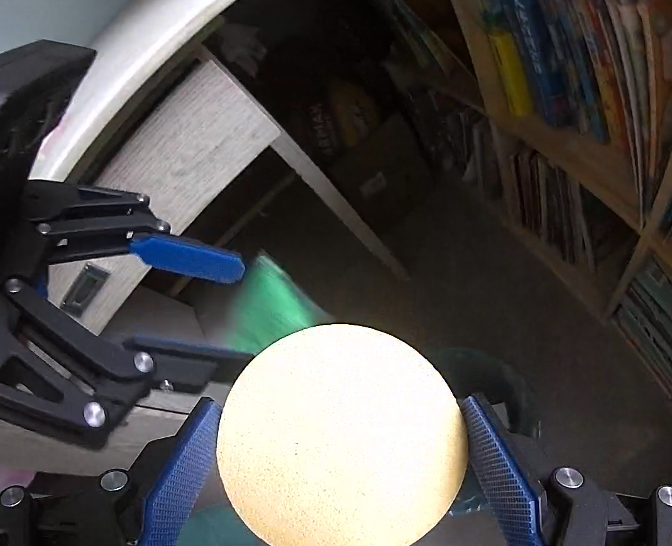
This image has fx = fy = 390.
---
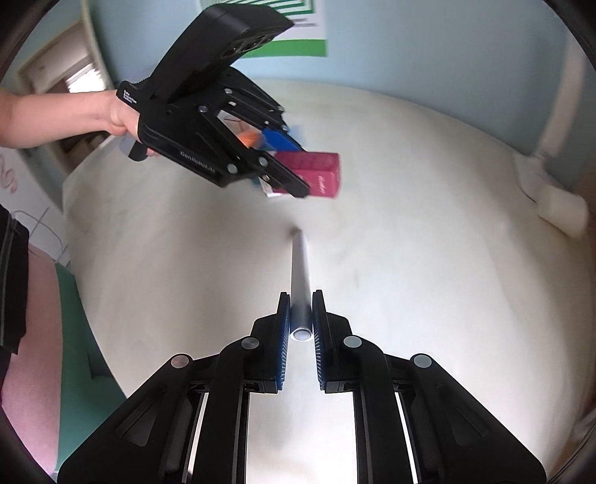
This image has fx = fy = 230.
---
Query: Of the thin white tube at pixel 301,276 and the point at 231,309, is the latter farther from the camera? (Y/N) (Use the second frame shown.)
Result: Y
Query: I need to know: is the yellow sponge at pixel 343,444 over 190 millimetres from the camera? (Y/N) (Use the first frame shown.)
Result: N
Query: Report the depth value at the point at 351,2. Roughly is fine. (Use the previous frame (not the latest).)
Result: 577 millimetres
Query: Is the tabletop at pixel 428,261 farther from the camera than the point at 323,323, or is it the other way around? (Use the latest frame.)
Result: the tabletop at pixel 428,261
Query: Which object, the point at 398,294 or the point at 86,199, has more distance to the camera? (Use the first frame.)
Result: the point at 398,294
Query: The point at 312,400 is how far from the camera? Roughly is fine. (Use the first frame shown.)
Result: 103 millimetres
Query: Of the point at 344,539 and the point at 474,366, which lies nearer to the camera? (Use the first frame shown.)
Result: the point at 344,539
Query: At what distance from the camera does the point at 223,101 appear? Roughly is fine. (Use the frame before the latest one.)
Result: 328 millimetres
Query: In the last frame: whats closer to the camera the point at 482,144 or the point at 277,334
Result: the point at 277,334
